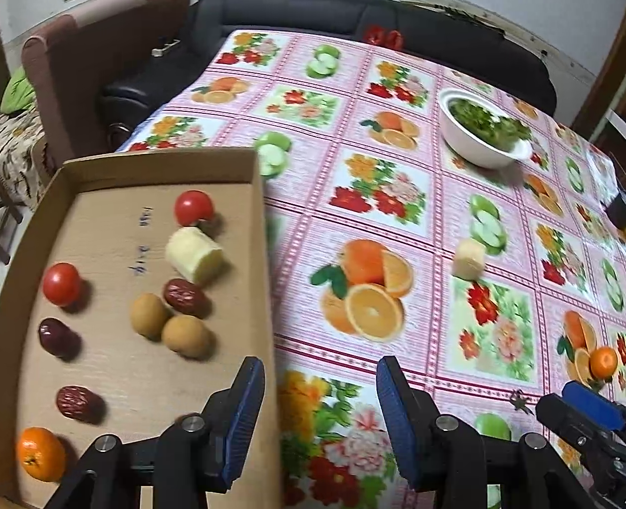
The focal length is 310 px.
If I'm looking through this camera, how far away is the pale yellow chunk at pixel <193, 255> in centimetres? Digits only. Answer: 19.7
If I'm looking through this camera, how far away is the cardboard tray at pixel <160, 164> in centimetres? Digits only. Answer: 25.2
If I'm looking through this camera, how far away is the spot at <64, 304> in centimetres? Digits only. Answer: 17.0
If I'm looking through this camera, how far away is the spot at <494, 451> in centimetres? Digits only. Answer: 6.2
If I'm looking through this camera, how far away is the spot at <214, 113> in centimetres? Digits only. Answer: 35.0
If I'm looking through this camera, how far away is the spot at <461, 126> in centimetres? Digits only. Answer: 31.7
From the pale yellow chunk at pixel <193, 255>, how far is the cardboard tray at pixel <160, 164> in centimetres? Digits only. Answer: 11.9
Say the depth of the spot at <257, 219>. (in centimetres) Digits only. Answer: 22.6
